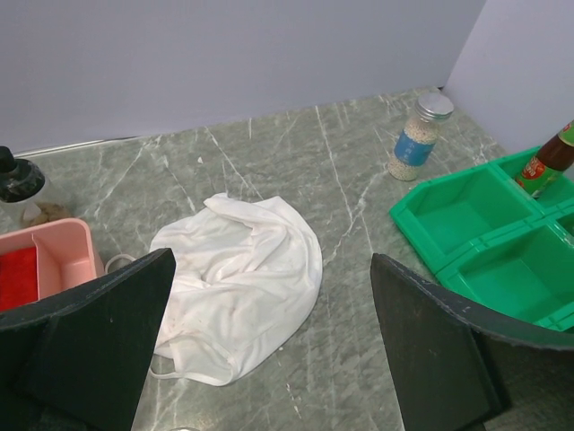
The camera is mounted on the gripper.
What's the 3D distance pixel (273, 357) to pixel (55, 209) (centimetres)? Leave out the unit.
37.8
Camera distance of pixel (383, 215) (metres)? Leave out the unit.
0.586
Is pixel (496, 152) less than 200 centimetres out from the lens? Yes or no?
Yes.
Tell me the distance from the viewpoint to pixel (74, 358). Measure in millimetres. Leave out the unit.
81
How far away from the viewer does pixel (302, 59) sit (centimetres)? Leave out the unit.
66.4
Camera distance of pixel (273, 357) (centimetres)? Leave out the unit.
43.4
